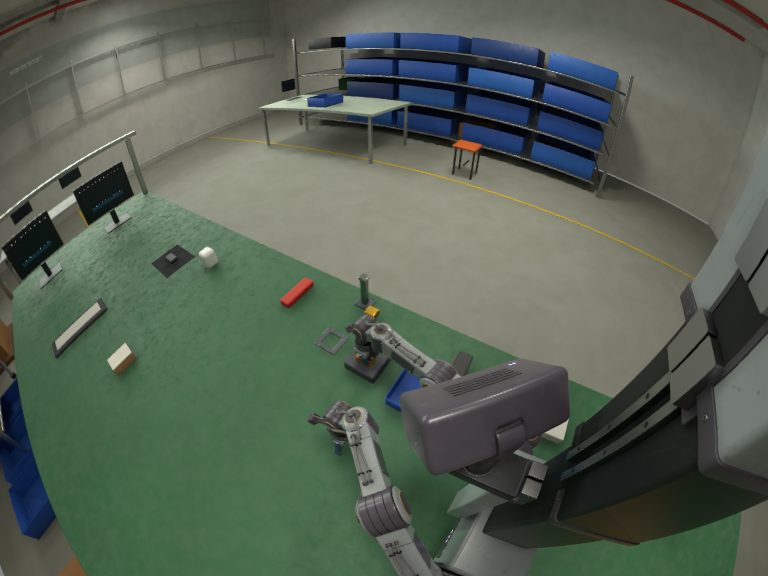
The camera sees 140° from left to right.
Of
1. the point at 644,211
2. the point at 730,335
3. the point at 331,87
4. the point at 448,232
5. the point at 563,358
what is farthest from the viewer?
the point at 331,87

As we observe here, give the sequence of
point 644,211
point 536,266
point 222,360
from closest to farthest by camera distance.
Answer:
point 222,360
point 536,266
point 644,211

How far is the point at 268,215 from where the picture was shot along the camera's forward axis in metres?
3.54

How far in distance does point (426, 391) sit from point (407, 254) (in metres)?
2.69

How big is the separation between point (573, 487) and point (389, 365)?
36.43 inches

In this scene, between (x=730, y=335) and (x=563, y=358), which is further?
(x=563, y=358)

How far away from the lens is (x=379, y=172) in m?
4.40

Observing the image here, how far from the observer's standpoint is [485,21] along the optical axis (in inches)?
182.43

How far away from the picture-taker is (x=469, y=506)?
0.44 meters

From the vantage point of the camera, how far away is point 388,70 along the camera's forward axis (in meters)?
4.96

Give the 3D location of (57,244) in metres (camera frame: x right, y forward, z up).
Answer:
(-2.577, 1.496, 0.343)

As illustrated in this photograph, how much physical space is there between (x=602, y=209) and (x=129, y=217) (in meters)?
5.92

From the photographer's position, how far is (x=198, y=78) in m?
5.60

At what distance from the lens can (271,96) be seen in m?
7.82

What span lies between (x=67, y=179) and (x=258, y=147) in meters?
3.75

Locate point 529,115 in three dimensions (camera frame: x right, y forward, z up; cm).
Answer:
(246.6, 437.3, 292.3)

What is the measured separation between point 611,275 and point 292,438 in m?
3.45

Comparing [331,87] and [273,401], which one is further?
[331,87]

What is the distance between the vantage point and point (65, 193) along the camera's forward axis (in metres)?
3.93

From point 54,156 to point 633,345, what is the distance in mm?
9492

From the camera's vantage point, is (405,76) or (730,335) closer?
(730,335)

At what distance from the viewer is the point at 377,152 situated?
5050mm

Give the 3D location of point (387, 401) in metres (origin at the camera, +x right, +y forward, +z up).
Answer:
(0.012, 0.996, -0.376)
